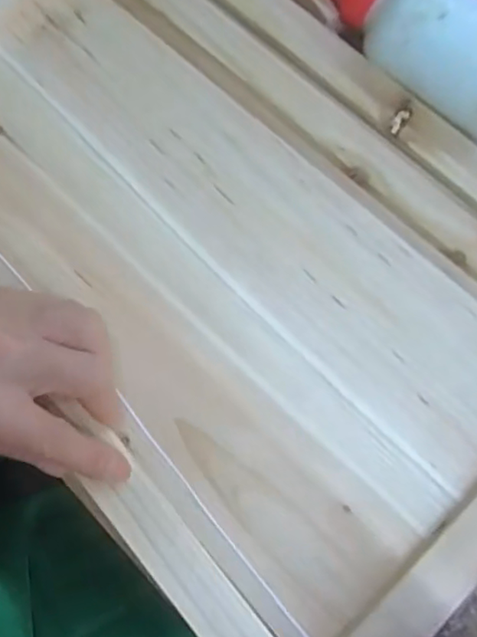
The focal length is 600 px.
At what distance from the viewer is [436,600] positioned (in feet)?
1.007

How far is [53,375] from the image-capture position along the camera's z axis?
0.251 m

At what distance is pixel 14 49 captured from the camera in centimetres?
36.0

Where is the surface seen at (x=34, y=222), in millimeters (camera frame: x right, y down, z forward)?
(-118, -55, 333)

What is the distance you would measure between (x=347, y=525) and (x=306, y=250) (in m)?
0.150

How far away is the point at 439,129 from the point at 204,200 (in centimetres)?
13.9

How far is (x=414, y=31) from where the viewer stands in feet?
1.150

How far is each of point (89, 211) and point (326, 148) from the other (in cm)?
14.3

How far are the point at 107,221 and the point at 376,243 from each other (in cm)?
15.4

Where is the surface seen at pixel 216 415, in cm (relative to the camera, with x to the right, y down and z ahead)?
(-1.4, 5.2, 32.7)

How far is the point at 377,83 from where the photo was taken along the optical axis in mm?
369

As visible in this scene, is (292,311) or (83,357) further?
(292,311)

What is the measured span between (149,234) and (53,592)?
9.70 inches

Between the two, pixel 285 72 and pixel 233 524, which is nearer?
pixel 233 524

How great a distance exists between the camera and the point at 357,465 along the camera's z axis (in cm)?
32.9

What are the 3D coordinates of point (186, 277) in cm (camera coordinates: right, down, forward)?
(-3.2, -2.3, 34.4)

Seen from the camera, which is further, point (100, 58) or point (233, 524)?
point (100, 58)

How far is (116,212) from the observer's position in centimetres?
34.5

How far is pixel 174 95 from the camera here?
14.40 inches

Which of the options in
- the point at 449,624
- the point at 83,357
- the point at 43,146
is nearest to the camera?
the point at 83,357

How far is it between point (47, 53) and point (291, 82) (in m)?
0.150

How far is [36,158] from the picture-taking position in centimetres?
34.5

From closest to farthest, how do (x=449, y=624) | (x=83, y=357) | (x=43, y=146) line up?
(x=83, y=357), (x=449, y=624), (x=43, y=146)
